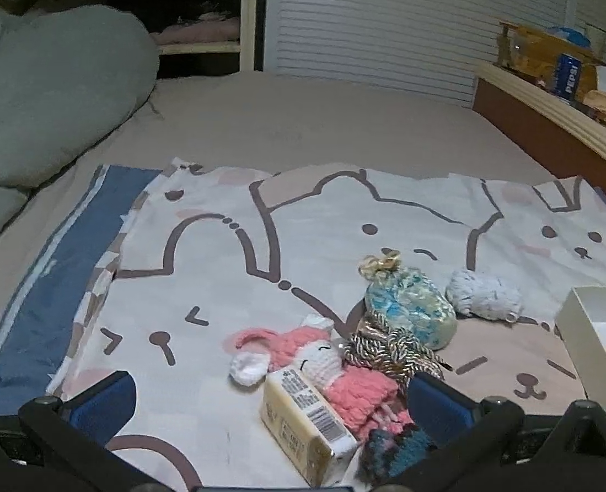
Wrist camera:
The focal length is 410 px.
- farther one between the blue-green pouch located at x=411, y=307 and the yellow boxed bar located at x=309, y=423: blue-green pouch
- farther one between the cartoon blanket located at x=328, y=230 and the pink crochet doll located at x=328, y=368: cartoon blanket
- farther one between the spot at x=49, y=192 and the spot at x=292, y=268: spot at x=49, y=192
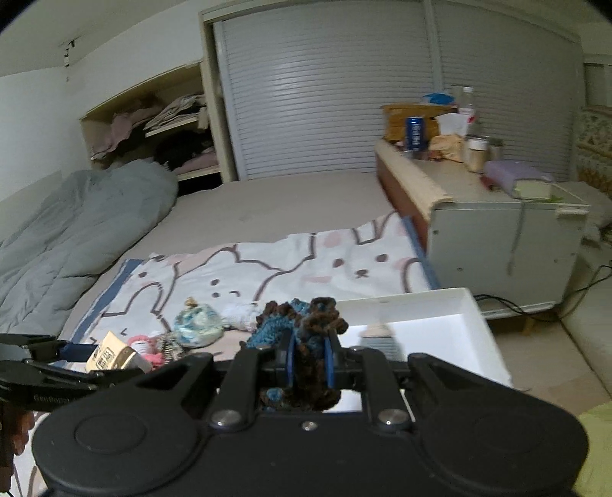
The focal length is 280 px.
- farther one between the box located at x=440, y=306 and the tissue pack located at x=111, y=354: box
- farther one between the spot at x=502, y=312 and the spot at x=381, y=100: spot at x=381, y=100
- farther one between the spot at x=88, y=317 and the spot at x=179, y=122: spot at x=179, y=122
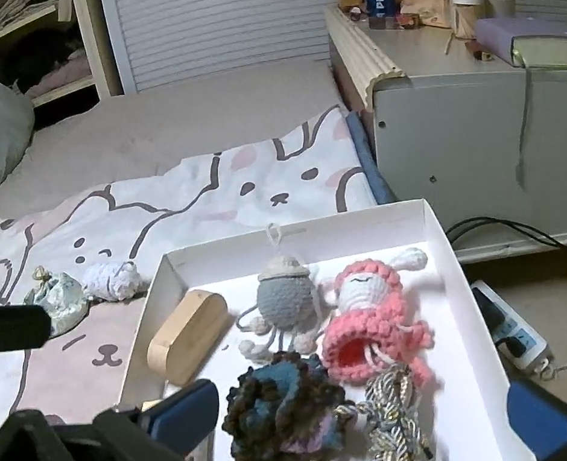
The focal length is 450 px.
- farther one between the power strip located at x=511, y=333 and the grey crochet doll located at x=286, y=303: power strip
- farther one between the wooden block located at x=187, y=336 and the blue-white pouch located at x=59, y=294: blue-white pouch
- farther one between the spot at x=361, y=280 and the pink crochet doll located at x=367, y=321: spot at x=361, y=280
